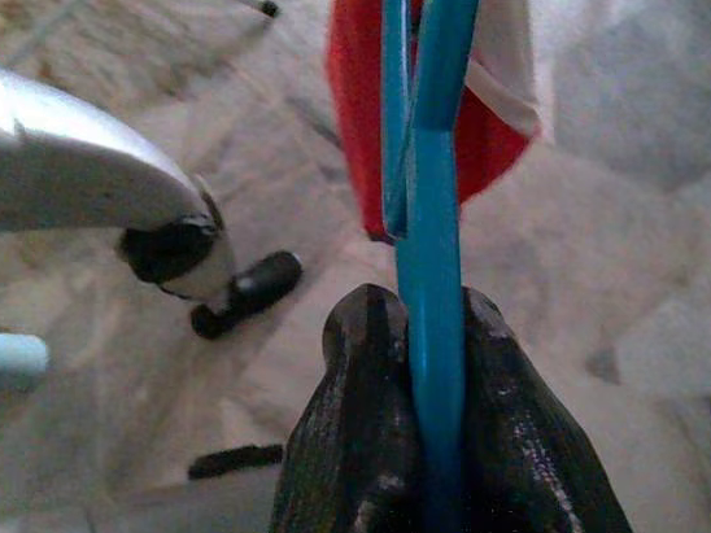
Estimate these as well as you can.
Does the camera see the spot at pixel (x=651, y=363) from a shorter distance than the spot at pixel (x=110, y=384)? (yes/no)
Yes
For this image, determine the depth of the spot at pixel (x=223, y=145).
85.4 cm
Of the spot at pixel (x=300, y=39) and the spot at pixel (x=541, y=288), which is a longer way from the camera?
The spot at pixel (x=300, y=39)
